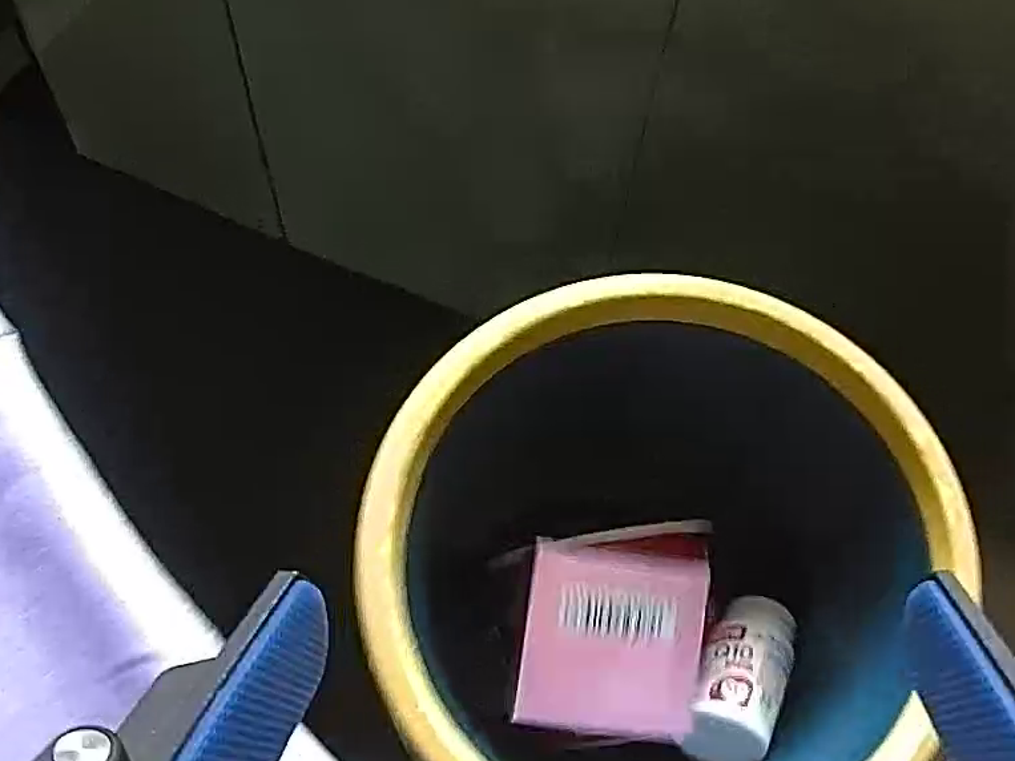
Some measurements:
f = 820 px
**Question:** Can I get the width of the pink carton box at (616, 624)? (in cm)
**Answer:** 7.7 cm

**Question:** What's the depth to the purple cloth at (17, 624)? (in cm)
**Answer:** 18.5 cm

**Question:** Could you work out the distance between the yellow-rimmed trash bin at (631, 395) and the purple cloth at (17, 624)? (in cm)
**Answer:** 26.3 cm

